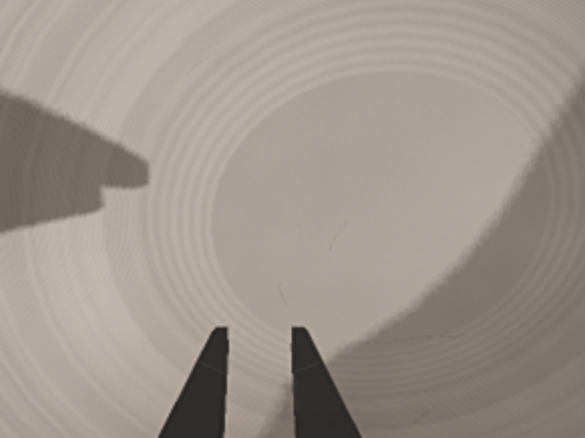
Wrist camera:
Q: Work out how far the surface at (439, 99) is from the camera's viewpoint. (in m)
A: 0.115 m
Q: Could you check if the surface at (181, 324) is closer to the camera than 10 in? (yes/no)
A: yes
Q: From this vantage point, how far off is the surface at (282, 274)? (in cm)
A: 13.8 cm
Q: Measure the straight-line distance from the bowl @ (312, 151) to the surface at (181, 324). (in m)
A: 0.055 m
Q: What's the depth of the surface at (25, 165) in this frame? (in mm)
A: 101 mm
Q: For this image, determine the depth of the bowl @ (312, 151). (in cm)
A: 12.0 cm
